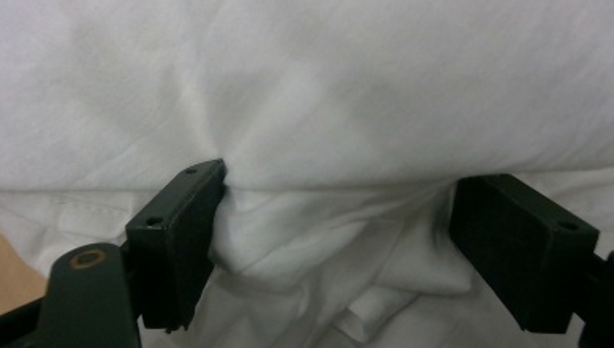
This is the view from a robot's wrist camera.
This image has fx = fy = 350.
> The surface at (26, 81) — depth? In meters, please. Digits only.
0.135
> The surface at (350, 249) — depth? In meters, please. Digits only.
0.108
> The surface at (372, 45) — depth? In meters, please. Digits only.
0.091
> The surface at (261, 261) — depth? In meters, please. Digits only.
0.099
> The surface at (219, 257) — depth? In meters, please. Digits only.
0.100
> The surface at (57, 95) — depth? In meters, please. Digits only.
0.136
